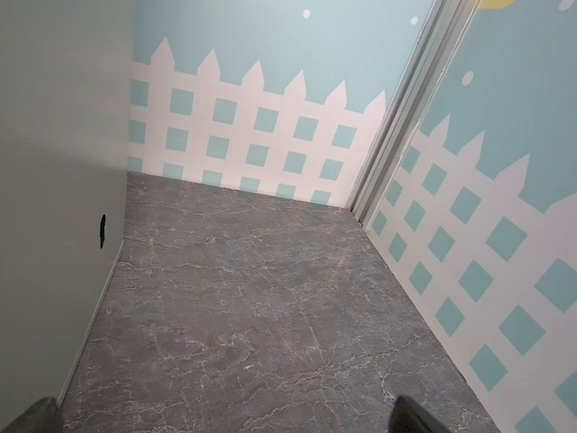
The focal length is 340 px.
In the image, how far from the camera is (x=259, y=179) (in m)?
0.527

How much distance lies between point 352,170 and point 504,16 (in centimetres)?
23.3

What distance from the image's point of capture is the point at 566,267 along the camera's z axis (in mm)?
316

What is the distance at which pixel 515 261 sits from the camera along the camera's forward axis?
355 mm

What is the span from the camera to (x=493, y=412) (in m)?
0.348

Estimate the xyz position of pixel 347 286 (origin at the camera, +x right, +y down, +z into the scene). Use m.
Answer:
(0.059, 0.070, 0.376)

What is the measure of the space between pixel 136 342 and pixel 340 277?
0.229 m

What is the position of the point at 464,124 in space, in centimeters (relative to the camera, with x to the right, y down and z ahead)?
(19.4, -9.7, 43.4)

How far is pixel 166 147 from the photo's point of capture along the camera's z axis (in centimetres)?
46.7

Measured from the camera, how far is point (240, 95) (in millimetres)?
459

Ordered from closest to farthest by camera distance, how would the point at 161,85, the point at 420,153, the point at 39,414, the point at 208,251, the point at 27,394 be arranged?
the point at 39,414 → the point at 27,394 → the point at 208,251 → the point at 161,85 → the point at 420,153

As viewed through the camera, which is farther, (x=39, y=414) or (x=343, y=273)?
(x=343, y=273)

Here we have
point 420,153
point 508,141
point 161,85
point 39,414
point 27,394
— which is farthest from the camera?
point 420,153

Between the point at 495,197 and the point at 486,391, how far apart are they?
177 mm

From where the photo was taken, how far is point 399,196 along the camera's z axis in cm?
52.1

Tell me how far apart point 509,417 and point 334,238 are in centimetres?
22.9

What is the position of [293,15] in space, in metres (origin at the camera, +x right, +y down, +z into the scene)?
(0.002, -0.231, 0.430)

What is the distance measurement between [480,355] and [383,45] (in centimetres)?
35.8

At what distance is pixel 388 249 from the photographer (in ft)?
1.715

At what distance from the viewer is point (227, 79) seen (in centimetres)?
44.5

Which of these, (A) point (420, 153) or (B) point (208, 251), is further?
(A) point (420, 153)

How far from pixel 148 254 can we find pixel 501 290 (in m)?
0.339

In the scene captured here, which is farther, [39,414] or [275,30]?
[275,30]
